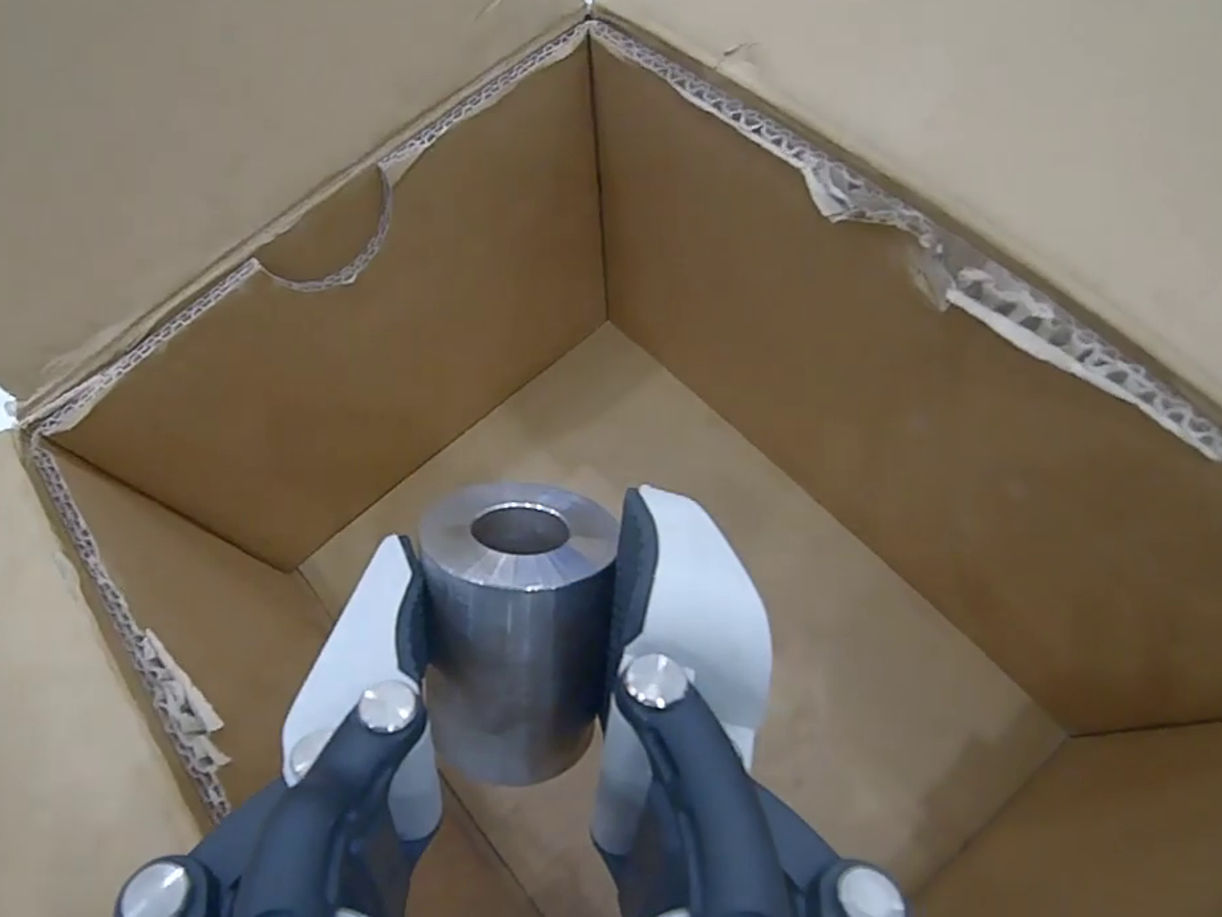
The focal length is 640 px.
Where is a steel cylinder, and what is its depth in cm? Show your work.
Location: (486, 710)
Endpoints: (496, 783), (522, 484)
Apparent span = √((522 − 496)² + (783 − 484)²) = 300 px
Real span ≈ 5.7 cm
Distance = focal length × real span / apparent span = 640 × 5.7 / 300 = 12.2 cm
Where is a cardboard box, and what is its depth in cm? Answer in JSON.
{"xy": [959, 213], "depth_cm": 16.4}
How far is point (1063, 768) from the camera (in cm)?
23.5
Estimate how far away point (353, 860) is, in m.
0.07
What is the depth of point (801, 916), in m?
0.07
